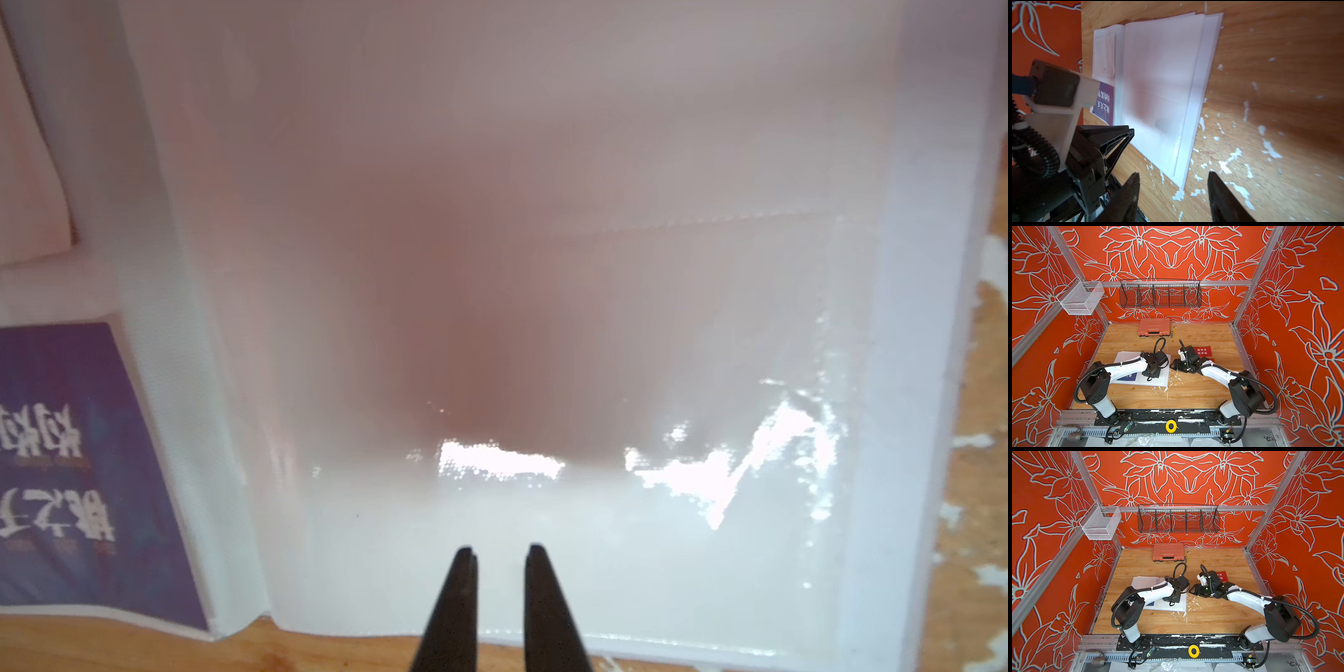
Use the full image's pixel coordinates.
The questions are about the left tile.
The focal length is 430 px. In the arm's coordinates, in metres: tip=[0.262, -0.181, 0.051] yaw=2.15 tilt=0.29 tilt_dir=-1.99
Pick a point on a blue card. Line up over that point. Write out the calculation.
Blue card: at (28, 462)
Spot straight below the gripper: (513, 480)
Error right in the image ≈ -0.177 m
Error up in the image ≈ -0.006 m, ignoring height (the point only appears above the landing spot because of the viewpoint)
Image right, in the arm's axes = (cos(yaw), sin(yaw)) = (cos(2.15), sin(2.15)) = (-0.547, 0.837)
Image up, in the arm's axes = (-sin(yaw), cos(yaw)) = (-0.837, -0.547)
Move = error right * image right + error up * image up = -0.177 * (-0.547, 0.837) + (-0.006) * (-0.837, -0.547) = (0.102, -0.145) m
Target = tip + move = (0.262, -0.181) + (0.102, -0.145) = (0.364, -0.326) m
Distance to move = sqrt(0.102^2 + (-0.145)^2) = 0.177 m
Lined up to begin with (within 0.02 m)? 0.177 >= 0.02, so no
